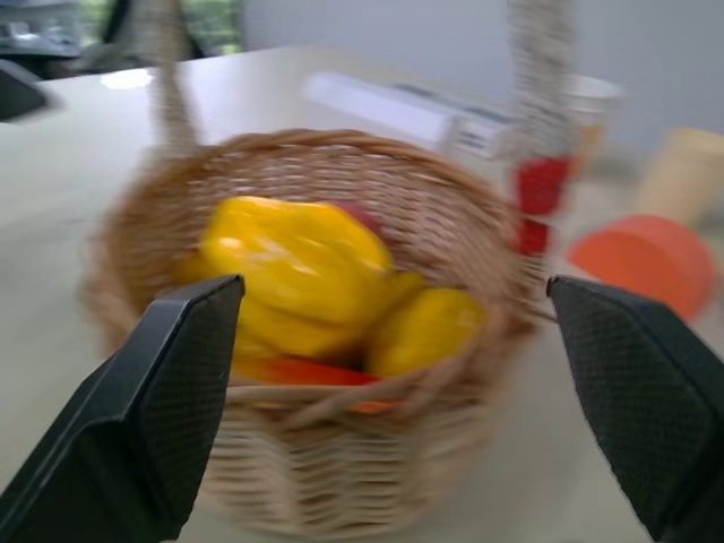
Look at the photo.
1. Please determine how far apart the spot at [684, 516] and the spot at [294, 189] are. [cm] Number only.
24.7
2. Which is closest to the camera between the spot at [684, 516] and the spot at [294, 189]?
spot at [684, 516]
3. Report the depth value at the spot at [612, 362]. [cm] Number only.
7.7
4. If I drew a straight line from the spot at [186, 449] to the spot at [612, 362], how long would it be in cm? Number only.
7.3
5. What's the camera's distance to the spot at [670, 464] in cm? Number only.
6.3
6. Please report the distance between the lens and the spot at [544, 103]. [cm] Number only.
12.4
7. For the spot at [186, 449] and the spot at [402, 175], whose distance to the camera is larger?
spot at [402, 175]
